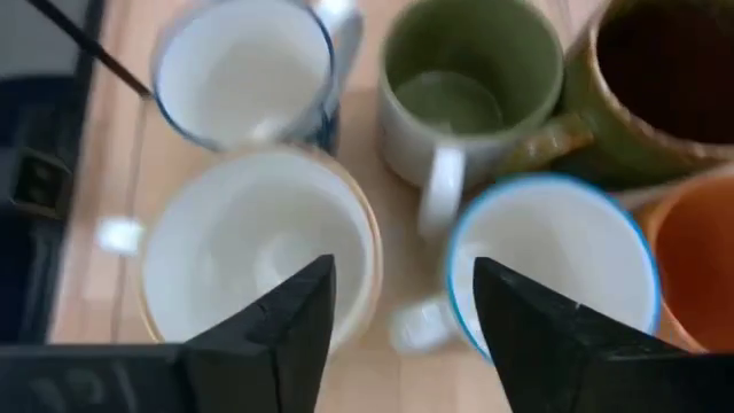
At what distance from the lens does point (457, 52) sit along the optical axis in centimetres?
24.8

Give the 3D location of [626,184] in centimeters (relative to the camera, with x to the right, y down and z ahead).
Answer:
(13.2, -1.2, 19.2)

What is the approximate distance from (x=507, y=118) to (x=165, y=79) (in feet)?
0.68

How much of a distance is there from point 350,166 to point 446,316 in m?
0.14

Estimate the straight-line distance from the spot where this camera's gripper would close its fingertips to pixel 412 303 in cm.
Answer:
12.7

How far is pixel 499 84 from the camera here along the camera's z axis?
0.821ft

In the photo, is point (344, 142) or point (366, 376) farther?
point (344, 142)

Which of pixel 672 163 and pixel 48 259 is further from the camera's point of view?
pixel 48 259

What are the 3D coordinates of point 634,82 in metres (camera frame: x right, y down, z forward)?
(0.162, -0.078, 0.228)

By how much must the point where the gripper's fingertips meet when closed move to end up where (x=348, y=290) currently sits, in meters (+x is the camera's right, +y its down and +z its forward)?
(-0.020, 0.014, 0.036)

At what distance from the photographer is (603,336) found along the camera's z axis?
0.198 feet

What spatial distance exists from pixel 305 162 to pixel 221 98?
0.223 feet

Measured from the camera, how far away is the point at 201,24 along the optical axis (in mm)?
186

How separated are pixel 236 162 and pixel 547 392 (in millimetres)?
136

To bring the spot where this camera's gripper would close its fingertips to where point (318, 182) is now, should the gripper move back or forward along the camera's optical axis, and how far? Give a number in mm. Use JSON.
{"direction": "forward", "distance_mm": 45}

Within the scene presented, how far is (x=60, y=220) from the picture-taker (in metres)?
0.27

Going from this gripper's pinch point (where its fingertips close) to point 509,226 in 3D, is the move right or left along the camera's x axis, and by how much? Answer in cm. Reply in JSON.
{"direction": "right", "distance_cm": 5.0}

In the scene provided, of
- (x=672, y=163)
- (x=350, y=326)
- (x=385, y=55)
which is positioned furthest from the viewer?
(x=385, y=55)

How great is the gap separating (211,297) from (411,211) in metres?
0.14

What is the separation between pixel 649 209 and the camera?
0.571ft

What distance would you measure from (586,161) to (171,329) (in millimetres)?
207

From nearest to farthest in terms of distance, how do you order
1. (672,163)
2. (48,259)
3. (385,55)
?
(672,163) < (385,55) < (48,259)

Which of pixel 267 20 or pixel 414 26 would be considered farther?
pixel 414 26

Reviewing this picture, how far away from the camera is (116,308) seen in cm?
24.9

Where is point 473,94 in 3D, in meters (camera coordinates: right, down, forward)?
(0.072, -0.082, 0.267)

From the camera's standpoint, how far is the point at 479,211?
16.1cm

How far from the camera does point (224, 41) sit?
0.19 m
